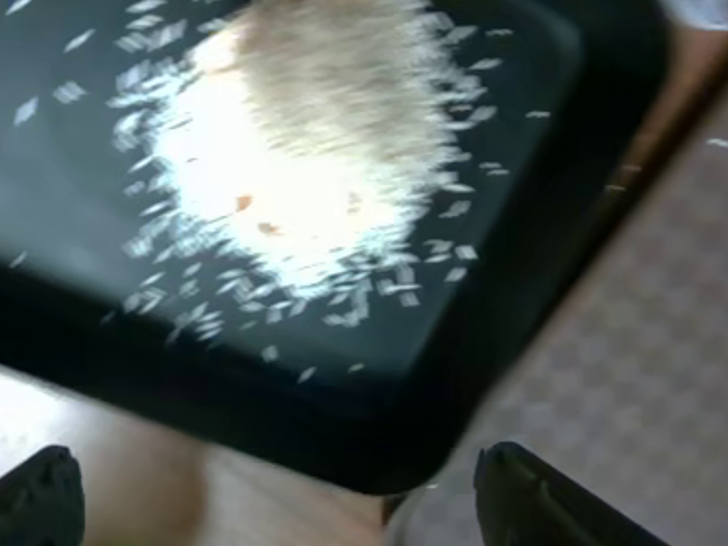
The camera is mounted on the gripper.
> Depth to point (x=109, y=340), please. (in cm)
around 22.3 cm
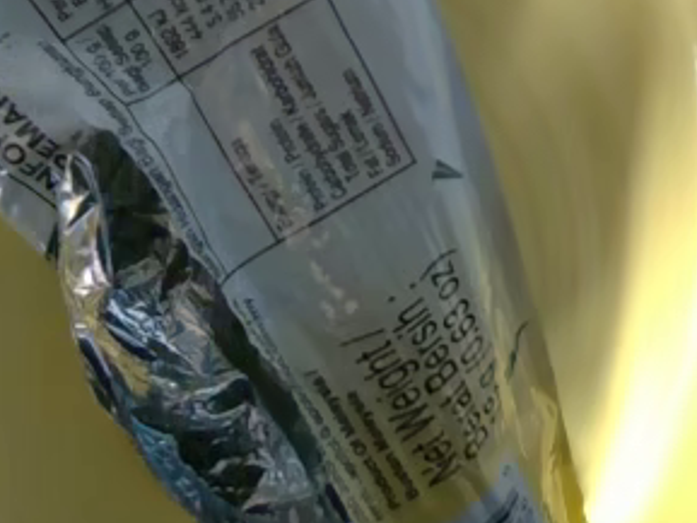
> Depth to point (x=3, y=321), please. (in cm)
around 8.6 cm
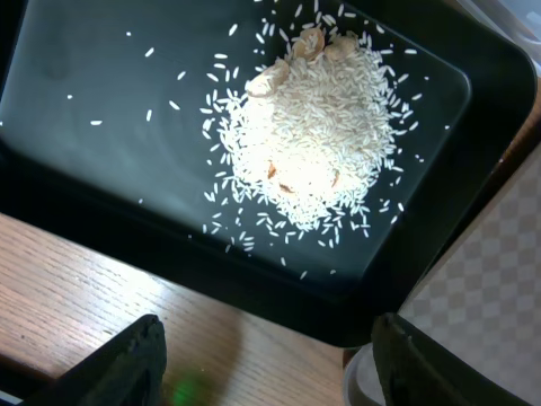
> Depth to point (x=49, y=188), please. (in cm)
around 22.0 cm
